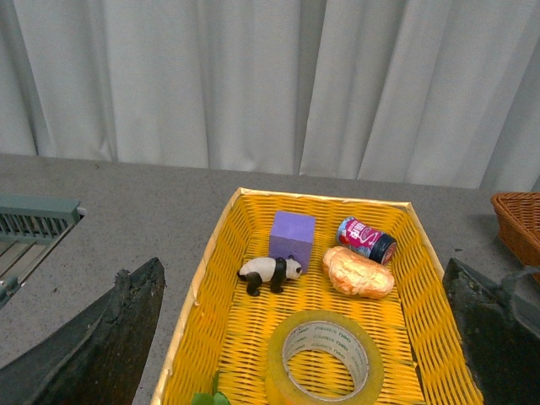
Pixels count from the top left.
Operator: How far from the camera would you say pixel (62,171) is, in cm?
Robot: 71.5 centimeters
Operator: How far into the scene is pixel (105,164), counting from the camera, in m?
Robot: 0.750 meters
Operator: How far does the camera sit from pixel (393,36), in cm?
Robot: 58.5 centimeters
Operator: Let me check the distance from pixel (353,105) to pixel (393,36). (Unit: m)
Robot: 0.133 meters
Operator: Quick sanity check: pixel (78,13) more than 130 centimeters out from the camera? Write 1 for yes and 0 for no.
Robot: 0
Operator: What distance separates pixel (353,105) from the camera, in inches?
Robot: 25.7 inches
